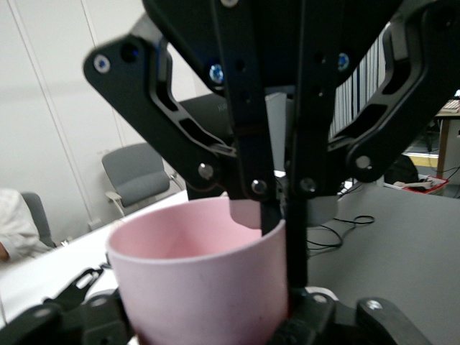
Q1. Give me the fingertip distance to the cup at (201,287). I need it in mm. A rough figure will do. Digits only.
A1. 77

